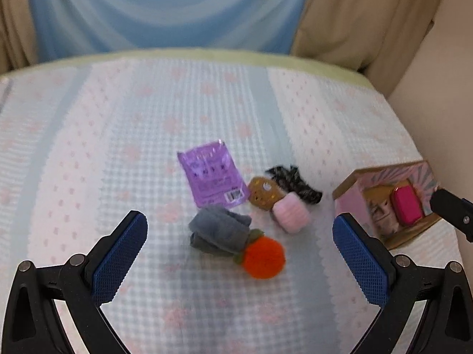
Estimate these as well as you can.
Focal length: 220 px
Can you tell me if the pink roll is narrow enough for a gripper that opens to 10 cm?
yes
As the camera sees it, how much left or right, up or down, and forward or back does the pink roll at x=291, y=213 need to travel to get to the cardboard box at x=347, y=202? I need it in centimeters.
right: 12.7 cm; up: 1.1 cm; forward: 2.0 cm
